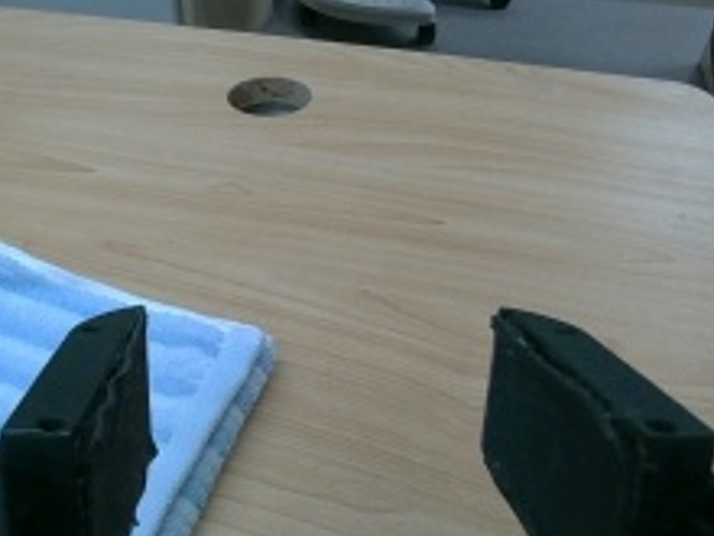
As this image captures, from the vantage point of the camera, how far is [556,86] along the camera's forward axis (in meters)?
0.444

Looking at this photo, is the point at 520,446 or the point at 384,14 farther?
the point at 384,14

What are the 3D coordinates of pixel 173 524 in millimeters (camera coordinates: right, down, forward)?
(-52, 73, 193)

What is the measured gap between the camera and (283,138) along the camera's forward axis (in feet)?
1.257

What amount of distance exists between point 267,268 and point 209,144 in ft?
0.352

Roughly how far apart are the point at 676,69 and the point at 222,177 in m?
1.749

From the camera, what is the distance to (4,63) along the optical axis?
1.438ft

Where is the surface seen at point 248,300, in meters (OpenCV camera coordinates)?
(-0.045, 0.013, 0.283)

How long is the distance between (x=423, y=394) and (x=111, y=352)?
18.1 centimetres

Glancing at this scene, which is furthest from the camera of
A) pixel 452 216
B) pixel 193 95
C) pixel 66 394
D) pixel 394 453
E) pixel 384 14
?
pixel 384 14

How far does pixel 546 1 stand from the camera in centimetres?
214.8

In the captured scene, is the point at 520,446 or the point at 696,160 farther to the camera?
the point at 696,160

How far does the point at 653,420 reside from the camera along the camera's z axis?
2.87 inches

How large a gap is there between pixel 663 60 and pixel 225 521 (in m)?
1.931

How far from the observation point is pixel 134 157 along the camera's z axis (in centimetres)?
36.0

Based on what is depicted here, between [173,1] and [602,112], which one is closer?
[602,112]

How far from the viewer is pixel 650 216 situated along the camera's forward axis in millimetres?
345

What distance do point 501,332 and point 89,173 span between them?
0.298 metres

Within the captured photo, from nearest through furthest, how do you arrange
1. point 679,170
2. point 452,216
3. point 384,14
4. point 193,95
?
point 452,216, point 679,170, point 193,95, point 384,14

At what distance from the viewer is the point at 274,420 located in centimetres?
23.7

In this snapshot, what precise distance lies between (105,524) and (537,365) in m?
0.053

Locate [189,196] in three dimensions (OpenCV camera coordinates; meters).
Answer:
(-0.081, -0.034, 0.336)

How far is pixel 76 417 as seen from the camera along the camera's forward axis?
6.8cm
